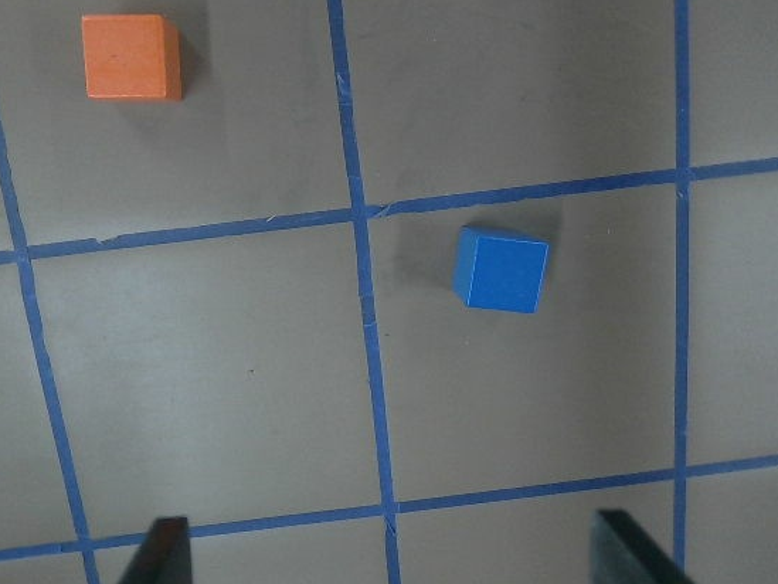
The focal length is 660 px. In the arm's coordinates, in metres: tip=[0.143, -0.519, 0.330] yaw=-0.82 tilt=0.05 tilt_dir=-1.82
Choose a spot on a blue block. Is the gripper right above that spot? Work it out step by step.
Blue block: at (499, 270)
Going straight down, the gripper lands at: (341, 297)
Offset right in the picture ~ 0.106 m
Offset up in the picture ~ 0.024 m
Picture right, in the arm's axes = (cos(yaw), sin(yaw)) = (cos(-0.82), sin(-0.82)) = (0.682, -0.731)
Picture up, in the arm's axes = (-sin(yaw), cos(yaw)) = (0.731, 0.682)
Move = offset right * picture right + offset up * picture up = 0.106 * (0.682, -0.731) + 0.024 * (0.731, 0.682) = (0.090, -0.061) m
Goal = tip + move = (0.143, -0.519) + (0.090, -0.061) = (0.233, -0.580) m
Distance to move = sqrt(0.090**2 + (-0.061)**2) = 0.109 m
Lined up (within 0.02 m)? 0.109 >= 0.02, so no
